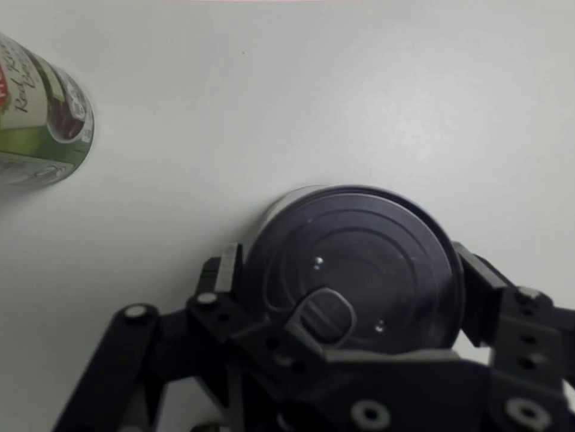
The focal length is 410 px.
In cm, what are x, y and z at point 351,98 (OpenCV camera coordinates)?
(3.7, -6.9, 24.4)

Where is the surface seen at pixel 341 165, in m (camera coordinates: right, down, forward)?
(0.032, -0.030, 0.246)

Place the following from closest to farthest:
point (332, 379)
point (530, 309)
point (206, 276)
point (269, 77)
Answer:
point (332, 379) → point (530, 309) → point (206, 276) → point (269, 77)

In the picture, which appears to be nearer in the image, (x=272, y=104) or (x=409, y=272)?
(x=409, y=272)

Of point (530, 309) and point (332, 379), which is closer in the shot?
point (332, 379)

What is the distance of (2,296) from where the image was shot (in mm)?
241

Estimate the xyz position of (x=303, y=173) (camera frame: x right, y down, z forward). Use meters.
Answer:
(0.009, -0.026, 0.245)

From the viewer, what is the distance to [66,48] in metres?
0.235

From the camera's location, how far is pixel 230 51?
9.45 inches

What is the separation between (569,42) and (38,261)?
33.9 centimetres

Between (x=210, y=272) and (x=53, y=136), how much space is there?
118 mm

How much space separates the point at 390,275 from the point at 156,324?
0.270 ft

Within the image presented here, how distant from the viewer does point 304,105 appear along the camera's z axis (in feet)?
0.799

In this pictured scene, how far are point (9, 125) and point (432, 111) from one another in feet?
0.712

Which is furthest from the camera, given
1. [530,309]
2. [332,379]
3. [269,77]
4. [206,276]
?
[269,77]

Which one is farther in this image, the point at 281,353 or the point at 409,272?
the point at 409,272

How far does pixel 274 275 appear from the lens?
0.148 m

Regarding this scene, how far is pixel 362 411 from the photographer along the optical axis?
0.072 metres

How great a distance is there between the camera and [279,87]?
242 mm

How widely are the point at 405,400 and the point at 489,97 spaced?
0.719ft

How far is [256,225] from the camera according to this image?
0.806ft

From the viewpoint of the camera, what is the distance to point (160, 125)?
0.240 metres

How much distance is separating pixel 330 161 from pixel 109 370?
0.183 metres
